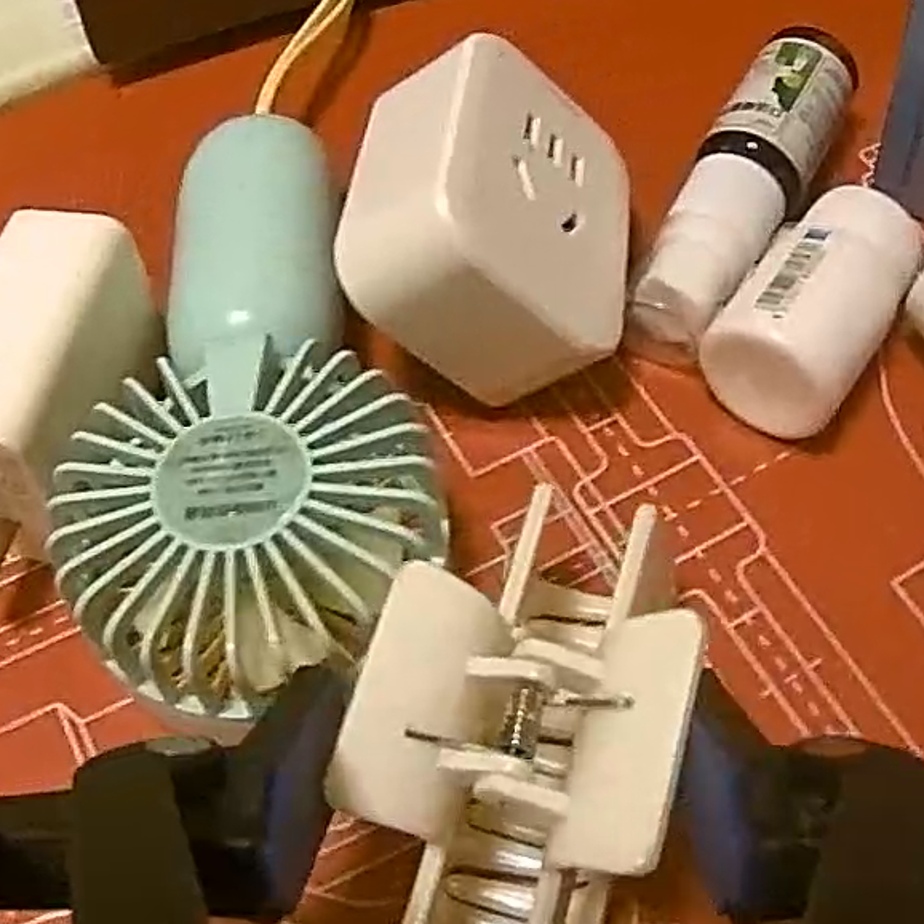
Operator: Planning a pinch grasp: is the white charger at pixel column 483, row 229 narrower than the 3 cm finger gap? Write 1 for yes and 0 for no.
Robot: 0
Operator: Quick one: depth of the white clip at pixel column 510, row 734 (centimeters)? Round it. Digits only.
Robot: 14
